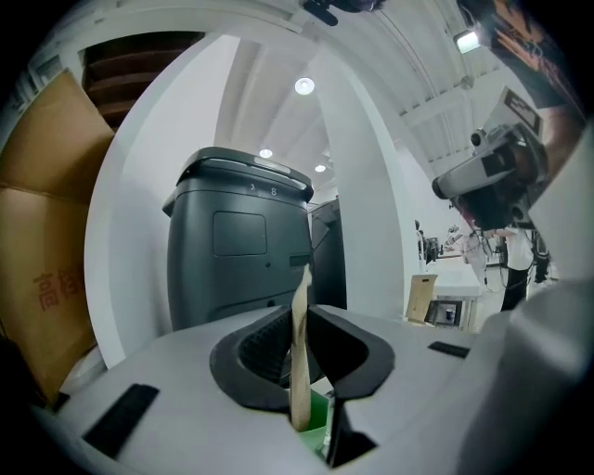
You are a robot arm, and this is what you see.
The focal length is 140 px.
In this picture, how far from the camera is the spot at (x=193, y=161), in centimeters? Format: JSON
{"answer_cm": 30.1}

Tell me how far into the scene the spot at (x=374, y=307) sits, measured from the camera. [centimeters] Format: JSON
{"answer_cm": 43.3}

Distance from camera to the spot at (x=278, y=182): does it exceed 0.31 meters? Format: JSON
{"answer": true}

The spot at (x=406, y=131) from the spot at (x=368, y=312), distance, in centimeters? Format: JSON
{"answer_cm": 248.4}

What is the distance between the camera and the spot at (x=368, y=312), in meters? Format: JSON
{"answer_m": 0.451}

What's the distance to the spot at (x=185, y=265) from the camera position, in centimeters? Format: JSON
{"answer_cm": 27.8}

